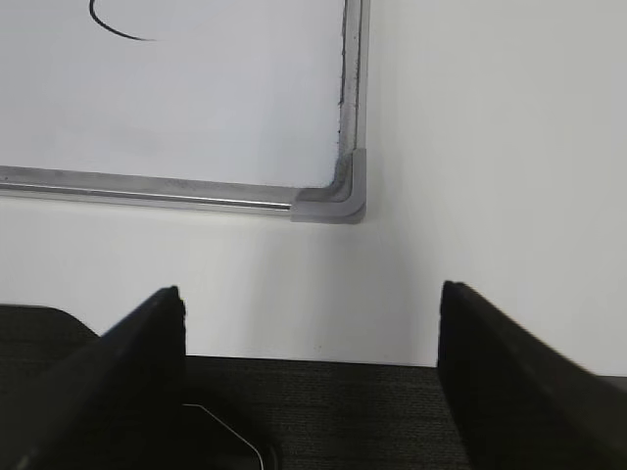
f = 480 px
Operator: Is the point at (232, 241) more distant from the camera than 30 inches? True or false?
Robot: False.
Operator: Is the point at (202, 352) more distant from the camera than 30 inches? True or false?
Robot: False.
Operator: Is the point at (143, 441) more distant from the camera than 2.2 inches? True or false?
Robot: True.
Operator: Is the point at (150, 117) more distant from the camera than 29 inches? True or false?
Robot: False.
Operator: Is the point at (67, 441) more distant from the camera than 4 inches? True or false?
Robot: False.
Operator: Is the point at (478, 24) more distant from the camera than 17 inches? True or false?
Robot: False.
